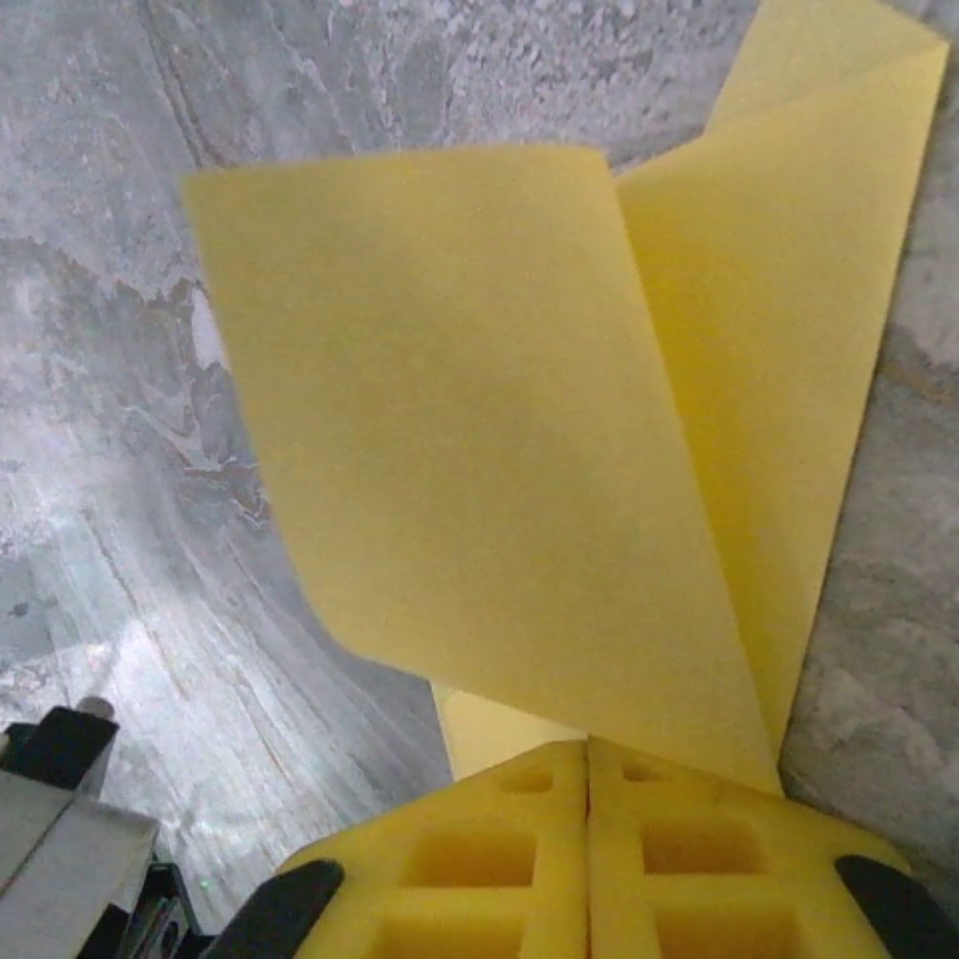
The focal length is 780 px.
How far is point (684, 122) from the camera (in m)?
0.064
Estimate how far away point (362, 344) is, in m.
0.073
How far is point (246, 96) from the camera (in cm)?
12.4
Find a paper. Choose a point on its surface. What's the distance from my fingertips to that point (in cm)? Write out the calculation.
Where the fingertips would meet: at (590, 775), depth ≈ 9.3 cm
Paper: at (554, 394), depth ≈ 6.9 cm
Ahead = object depth − fingertip depth = 6.9 − 9.3 = -2.4 cm
Right of the fingertips ≈ -0.3 cm
Down from the fingertips ≈ -4.3 cm
Straight-line distance = √(ahead² + right² + down²) = √((-2.4)² + (-0.3)² + (-4.3)²) = 4.9 cm
